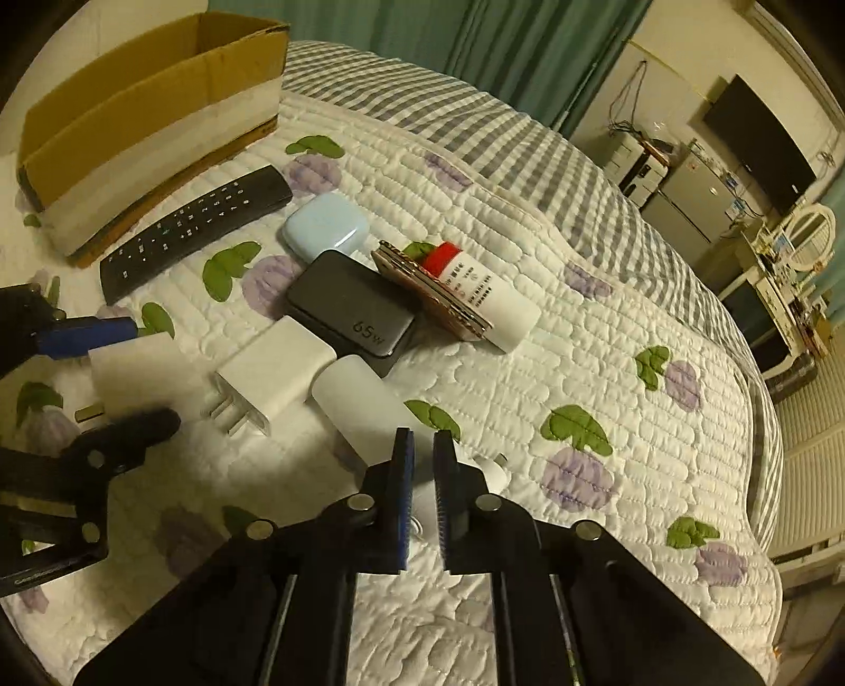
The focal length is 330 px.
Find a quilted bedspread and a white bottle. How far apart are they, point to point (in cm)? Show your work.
Quilted bedspread: pixel (620, 418), depth ~ 17.9 cm
White bottle: pixel (512, 315), depth ~ 18.4 cm
Offset in the image plane ~ 9.9 cm
Depth offset = 18.4 - 17.9 = 0.5 cm
Total distance = sqrt(offset in the image plane**2 + depth offset**2) = sqrt(9.9**2 + 0.5**2) = 9.9 cm
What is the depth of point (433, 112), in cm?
25.5
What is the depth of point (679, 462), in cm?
16.3
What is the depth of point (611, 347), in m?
0.20
